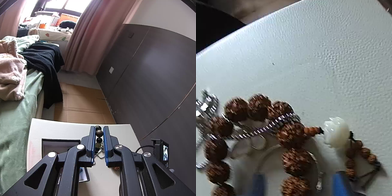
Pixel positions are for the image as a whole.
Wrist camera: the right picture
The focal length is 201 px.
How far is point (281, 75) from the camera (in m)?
0.157
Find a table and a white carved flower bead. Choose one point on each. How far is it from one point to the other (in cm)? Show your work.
Table: at (359, 60), depth ≈ 13.9 cm
White carved flower bead: at (336, 131), depth ≈ 11.5 cm
Gap in the image plane ≈ 5.8 cm
Depth gap = 13.9 − 11.5 = 2.4 cm
Total distance = √(gap in the image plane² + depth gap²) = √(5.8² + 2.4²) = 6.3 cm
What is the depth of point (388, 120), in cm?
12.0
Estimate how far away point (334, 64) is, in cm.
14.4
